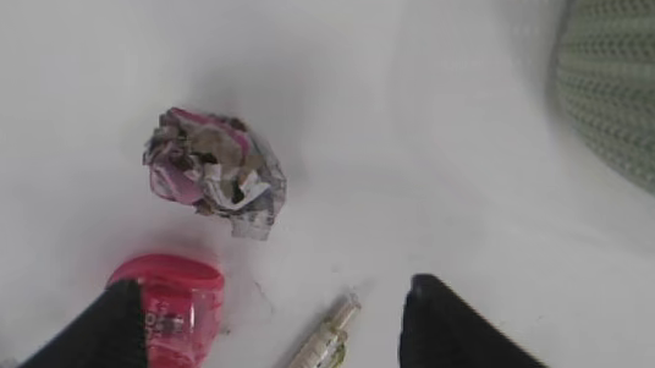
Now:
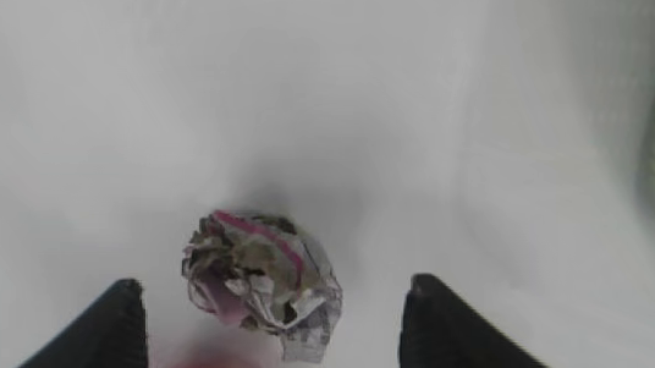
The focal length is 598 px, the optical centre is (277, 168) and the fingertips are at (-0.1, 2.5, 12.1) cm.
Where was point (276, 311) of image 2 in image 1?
[225, 188]
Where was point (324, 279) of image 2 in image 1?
[270, 169]
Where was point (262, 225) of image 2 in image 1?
[214, 120]
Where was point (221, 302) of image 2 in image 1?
[177, 183]
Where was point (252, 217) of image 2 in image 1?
[206, 115]
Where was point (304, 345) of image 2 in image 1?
[252, 225]
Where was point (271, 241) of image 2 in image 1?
[221, 128]
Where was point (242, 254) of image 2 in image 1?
[195, 141]
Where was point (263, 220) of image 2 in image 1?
[216, 118]
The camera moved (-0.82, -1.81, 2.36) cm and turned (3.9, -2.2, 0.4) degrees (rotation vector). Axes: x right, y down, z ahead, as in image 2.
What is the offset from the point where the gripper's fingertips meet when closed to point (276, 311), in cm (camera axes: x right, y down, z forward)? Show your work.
Same point in image 1: (225, 188)
Lens distortion: small
Corrected for the turn = (225, 188) rotated by (-3.9, 2.2, -0.4) degrees = (248, 229)
Disparity in y = 229 - 311 = -82 px
Pixels from centre = 229 - 168 = 61 px
Depth = (focal length · move down - pixels from centre · move ahead) / disparity = (598 · (-1.81) - 61 · 2.36) / (-82) = (-1082.38 - 143.96) / (-82) = -1226.34 / (-82) = 15.0 cm
Right of the camera = (x - centre x) · depth / focal length = (276 - 277) · 15.0 / 598 = 0.0 cm
Down from the camera = (y - centre y) · depth / focal length = (311 - 168) · 15.0 / 598 = 3.6 cm
Offset = (right, down, depth) - fingertips = (0.0, 3.6, 15.0) - (-0.1, 2.5, 12.1) = (0.1, 1.1, 2.9) cm
Would closing now pinch that exact spot? no
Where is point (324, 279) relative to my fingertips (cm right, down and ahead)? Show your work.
Same point in image 1: (270, 169)
Lens distortion: small
Corrected for the turn = (270, 169) rotated by (-3.9, 2.2, -0.4) degrees = (293, 210)
Disparity in y = 210 - 279 = -69 px
Pixels from centre = 210 - 168 = 42 px
Depth = (focal length · move down - pixels from centre · move ahead) / disparity = (598 · (-1.81) - 42 · 2.36) / (-69) = (-1082.38 - 99.12) / (-69) = -1181.5 / (-69) = 17.1 cm
Right of the camera = (x - centre x) · depth / focal length = (324 - 277) · 17.1 / 598 = 1.3 cm
Down from the camera = (y - centre y) · depth / focal length = (279 - 168) · 17.1 / 598 = 3.2 cm
Offset = (right, down, depth) - fingertips = (1.3, 3.2, 17.1) - (-0.1, 2.5, 12.1) = (1.4, 0.7, 5.0) cm
Would closing now pinch that exact spot? no
